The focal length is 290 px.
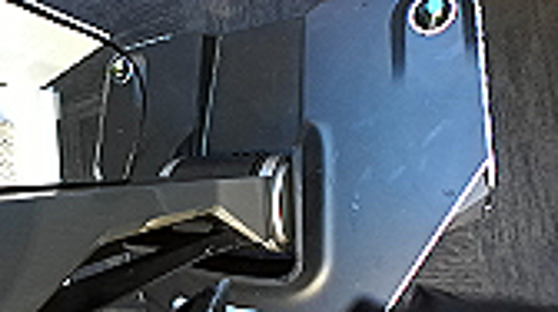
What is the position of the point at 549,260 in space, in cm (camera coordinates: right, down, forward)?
(56.3, 20.6, 58.1)

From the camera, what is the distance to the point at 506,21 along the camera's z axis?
604 millimetres

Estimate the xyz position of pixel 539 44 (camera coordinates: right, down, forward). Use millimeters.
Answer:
(548, -233, 586)

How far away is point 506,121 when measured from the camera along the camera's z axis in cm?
61.6

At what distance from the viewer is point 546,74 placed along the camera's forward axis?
1.917ft

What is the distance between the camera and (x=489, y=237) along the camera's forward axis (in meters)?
0.619

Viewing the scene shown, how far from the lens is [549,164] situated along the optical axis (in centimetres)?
58.0

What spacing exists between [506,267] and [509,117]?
0.318 metres

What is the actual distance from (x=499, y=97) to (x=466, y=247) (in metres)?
0.332

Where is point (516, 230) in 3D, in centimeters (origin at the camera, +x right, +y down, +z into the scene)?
(51.0, 15.0, 59.8)

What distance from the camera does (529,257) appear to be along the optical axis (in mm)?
589

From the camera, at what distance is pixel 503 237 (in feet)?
1.992

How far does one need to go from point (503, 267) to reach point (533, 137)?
28.0cm

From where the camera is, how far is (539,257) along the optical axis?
0.584 meters

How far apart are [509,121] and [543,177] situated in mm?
130

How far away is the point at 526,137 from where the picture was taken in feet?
1.975

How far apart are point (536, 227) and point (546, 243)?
0.118ft
